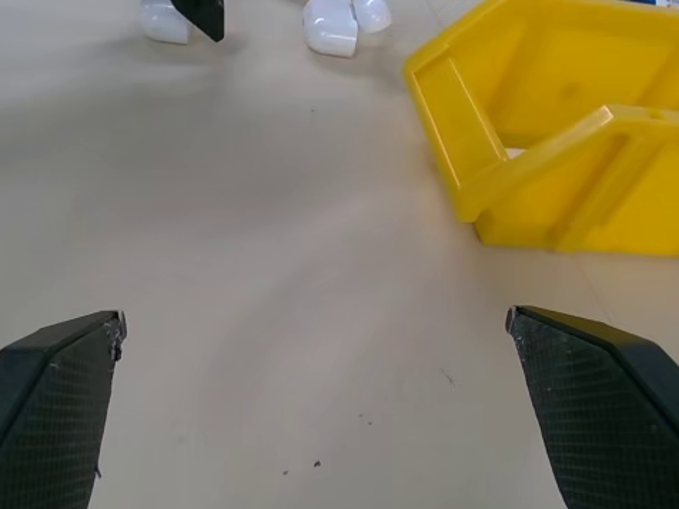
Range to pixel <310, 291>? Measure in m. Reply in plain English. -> Pixel <310, 291> has a depth from the camera of 0.241 m.
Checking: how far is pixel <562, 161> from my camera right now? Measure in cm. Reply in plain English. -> Relative to the camera, pixel <562, 161> sits at a depth of 23.3 cm.
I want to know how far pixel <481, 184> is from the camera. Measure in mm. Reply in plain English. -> The estimated depth of pixel <481, 184> from the camera is 252 mm.
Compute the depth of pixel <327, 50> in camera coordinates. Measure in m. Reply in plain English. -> Pixel <327, 50> appears at a camera distance of 0.377 m.
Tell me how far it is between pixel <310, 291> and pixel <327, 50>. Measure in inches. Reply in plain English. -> A string stretched from pixel <310, 291> to pixel <327, 50> would measure 8.0 in.
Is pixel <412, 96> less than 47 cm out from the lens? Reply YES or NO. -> YES.
